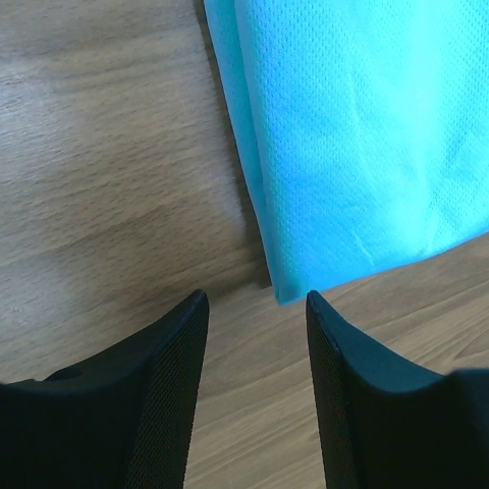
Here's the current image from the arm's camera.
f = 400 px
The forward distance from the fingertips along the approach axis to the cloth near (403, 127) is 0.052 m.
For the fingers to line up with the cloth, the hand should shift 0.057 m right.
